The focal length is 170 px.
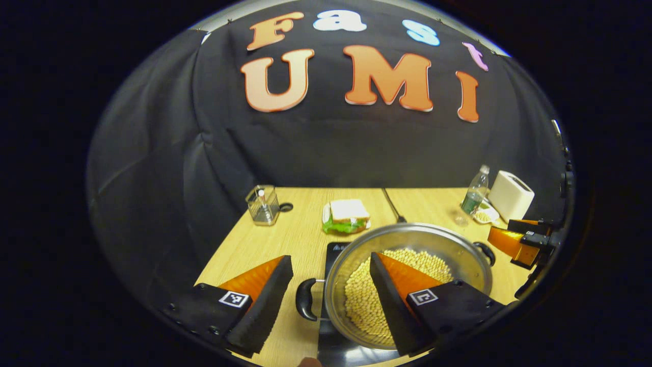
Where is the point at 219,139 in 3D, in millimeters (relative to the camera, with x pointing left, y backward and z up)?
(494, -622, 241)

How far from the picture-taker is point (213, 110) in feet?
1.792

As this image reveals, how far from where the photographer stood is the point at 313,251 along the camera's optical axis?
41.0 centimetres

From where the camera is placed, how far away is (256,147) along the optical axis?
65.3 cm

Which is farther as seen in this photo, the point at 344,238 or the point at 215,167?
the point at 215,167

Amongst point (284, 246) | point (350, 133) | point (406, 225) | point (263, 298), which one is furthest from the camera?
point (350, 133)

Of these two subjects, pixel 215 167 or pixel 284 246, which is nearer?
pixel 284 246

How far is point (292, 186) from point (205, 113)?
2.004 ft

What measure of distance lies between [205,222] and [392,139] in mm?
928

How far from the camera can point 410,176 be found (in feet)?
2.189

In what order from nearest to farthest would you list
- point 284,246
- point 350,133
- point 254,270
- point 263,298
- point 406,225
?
point 263,298 < point 254,270 < point 406,225 < point 284,246 < point 350,133

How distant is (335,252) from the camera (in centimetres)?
35.2

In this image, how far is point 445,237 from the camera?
0.248 m

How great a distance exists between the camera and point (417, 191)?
678 millimetres

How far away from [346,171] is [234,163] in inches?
21.00

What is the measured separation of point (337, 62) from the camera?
0.426 m

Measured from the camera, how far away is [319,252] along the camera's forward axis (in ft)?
1.334

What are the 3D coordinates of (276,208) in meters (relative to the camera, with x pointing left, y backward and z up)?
(0.167, -0.542, -0.091)

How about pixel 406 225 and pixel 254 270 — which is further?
pixel 406 225

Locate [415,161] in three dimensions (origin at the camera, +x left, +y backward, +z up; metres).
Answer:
(-0.393, -0.619, 0.117)

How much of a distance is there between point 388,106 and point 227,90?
2.229 feet

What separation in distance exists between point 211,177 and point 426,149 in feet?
3.264

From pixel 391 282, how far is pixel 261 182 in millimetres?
774
